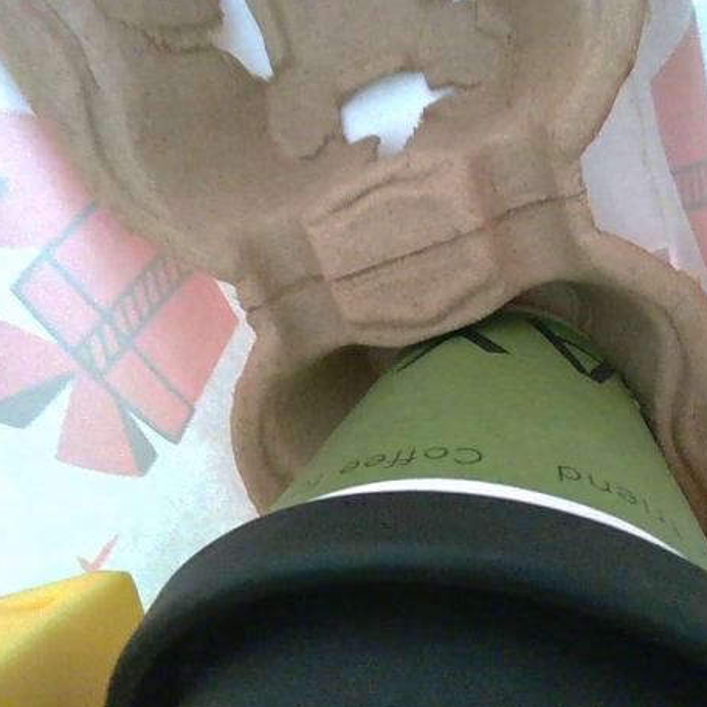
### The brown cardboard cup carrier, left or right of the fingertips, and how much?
left 20 mm

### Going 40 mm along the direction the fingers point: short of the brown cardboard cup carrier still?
yes

